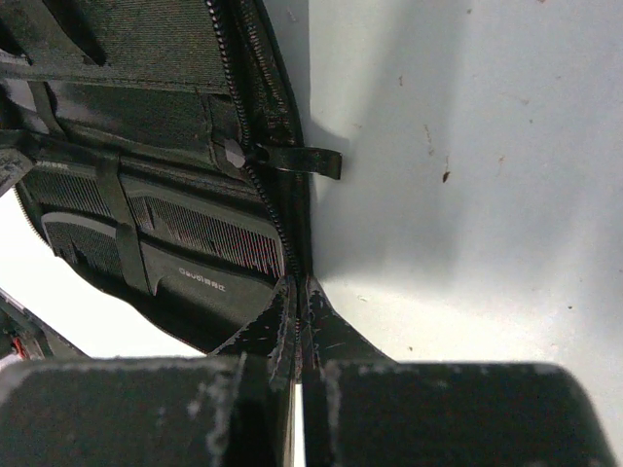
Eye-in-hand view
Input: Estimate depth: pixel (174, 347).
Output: 25 centimeters
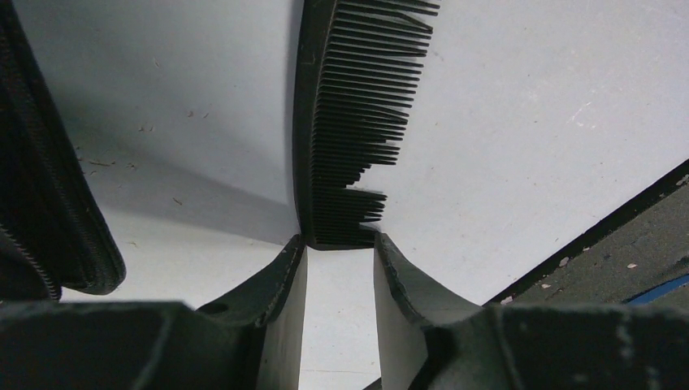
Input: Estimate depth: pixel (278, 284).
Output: 9 centimeters
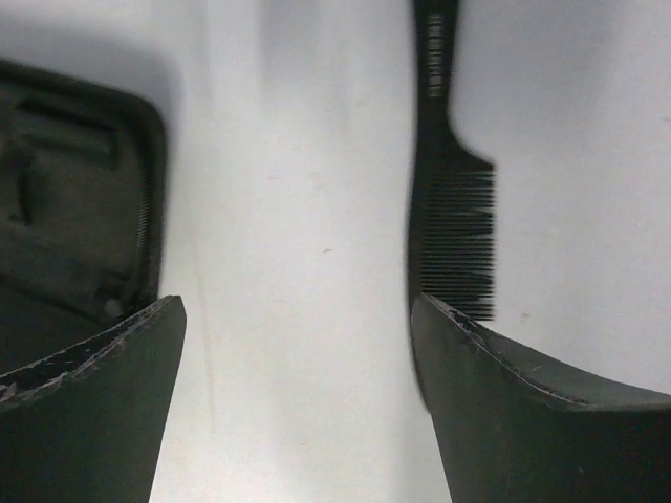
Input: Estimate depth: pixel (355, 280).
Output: 21 centimeters
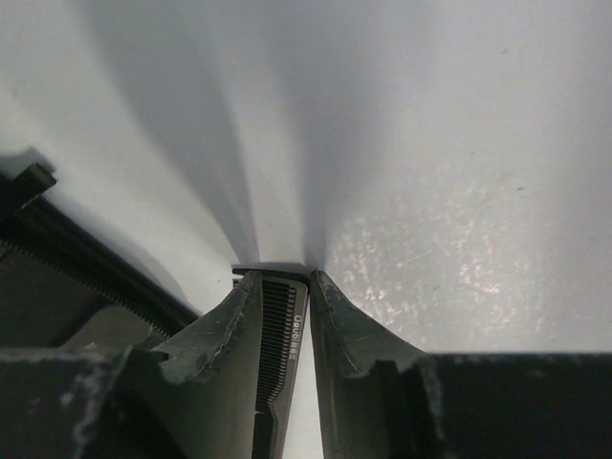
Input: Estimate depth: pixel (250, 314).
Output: 10 centimeters
